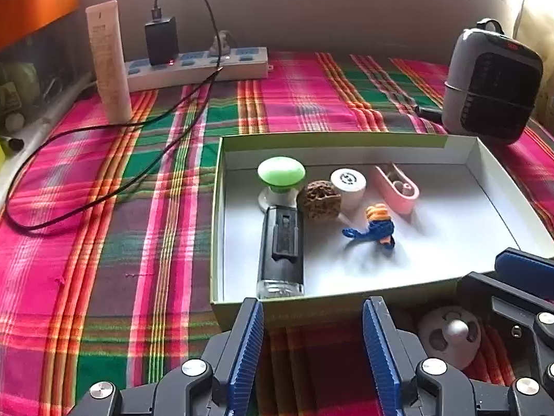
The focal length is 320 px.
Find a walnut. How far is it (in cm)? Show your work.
Pixel: (322, 200)
Edge pixels: (320, 180), (321, 217)
Size in pixels = sqrt((321 - 320)^2 + (217 - 180)^2) = 37 px
True size: about 2.6 cm
Distance = focal length * true size / size in pixels = 320 * 2.6 / 37 = 22.5 cm
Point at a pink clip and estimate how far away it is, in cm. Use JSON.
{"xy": [397, 188], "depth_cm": 25.3}
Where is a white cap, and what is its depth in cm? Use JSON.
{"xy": [347, 185], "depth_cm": 23.4}
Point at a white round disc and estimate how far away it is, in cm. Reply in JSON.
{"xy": [450, 336], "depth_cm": 15.8}
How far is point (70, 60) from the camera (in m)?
0.39
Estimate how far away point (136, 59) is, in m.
0.47
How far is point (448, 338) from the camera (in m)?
0.16
